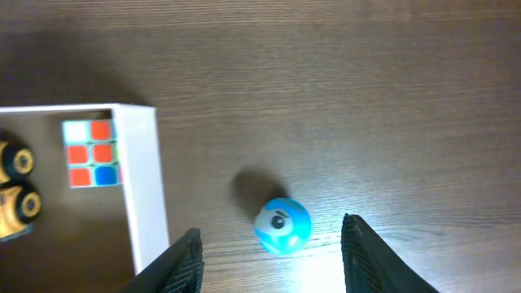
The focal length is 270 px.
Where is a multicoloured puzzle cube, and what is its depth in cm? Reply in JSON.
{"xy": [89, 134], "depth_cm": 21.5}
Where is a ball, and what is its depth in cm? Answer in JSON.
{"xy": [282, 220], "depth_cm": 25.3}
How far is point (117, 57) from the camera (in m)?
0.264
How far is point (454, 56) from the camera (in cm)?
31.8
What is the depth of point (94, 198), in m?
0.275
